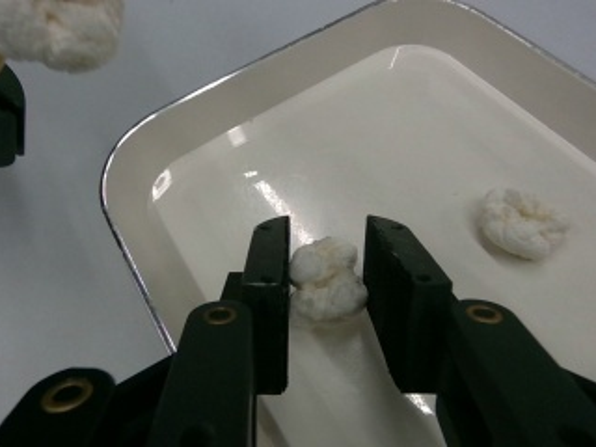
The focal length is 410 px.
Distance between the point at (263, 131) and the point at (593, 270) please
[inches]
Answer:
4.5 inches
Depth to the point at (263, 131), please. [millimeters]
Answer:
152 millimeters
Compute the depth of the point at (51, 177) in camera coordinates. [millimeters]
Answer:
151 millimeters
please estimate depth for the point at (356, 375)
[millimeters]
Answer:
107 millimeters
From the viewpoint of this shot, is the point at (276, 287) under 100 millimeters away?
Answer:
yes
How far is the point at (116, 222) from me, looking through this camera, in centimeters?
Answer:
11.9 centimeters
